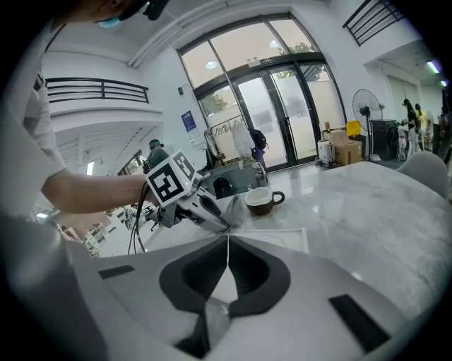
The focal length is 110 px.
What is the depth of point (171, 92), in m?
2.02
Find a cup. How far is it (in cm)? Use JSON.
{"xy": [259, 201], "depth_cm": 32.4}
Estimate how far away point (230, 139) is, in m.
2.38
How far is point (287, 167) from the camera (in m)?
2.50
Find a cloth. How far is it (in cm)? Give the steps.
Location: (244, 143)
Edges: (234, 124), (250, 156)
Size in pixels = sqrt((250 - 234)**2 + (156 - 124)**2) = 36 px
True size ~ 76.7 cm
Depth = focal length * true size / size in pixels = 110 * 76.7 / 36 = 234.4 cm
